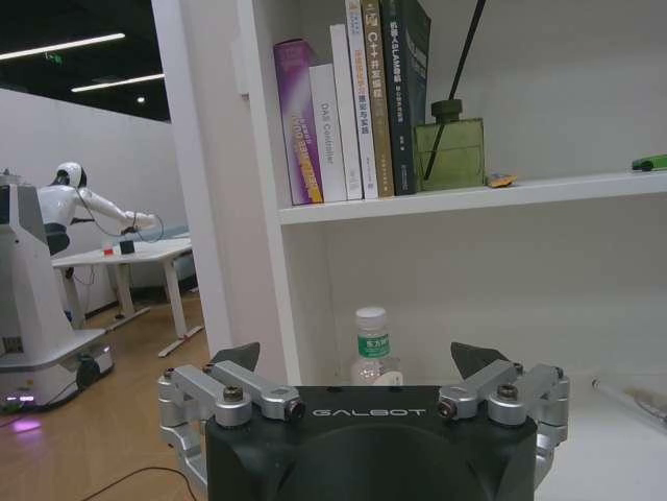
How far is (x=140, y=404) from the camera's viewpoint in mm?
2271

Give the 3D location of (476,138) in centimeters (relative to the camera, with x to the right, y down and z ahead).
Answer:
(18.5, -15.5, 53.4)

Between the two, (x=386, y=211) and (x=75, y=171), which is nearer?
(x=386, y=211)

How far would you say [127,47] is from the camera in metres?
5.415

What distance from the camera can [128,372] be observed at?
2.710 meters

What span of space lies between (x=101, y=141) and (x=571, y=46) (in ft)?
15.690

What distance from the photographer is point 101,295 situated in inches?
164.19

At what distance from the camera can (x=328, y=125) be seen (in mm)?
514

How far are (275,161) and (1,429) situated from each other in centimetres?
261.9

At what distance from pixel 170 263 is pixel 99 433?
130.1cm

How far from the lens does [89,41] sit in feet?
16.868

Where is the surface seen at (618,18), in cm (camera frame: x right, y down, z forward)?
(40.9, -34.5, 58.9)

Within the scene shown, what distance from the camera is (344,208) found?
475 mm

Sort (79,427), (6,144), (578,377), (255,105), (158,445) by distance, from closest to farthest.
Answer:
(255,105) → (578,377) → (158,445) → (79,427) → (6,144)

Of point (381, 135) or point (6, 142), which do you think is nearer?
point (381, 135)

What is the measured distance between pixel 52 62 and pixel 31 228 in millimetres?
4425

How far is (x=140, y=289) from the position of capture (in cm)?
454.0

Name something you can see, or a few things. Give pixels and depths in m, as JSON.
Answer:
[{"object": "small bottle", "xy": [370, 346], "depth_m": 0.520}]
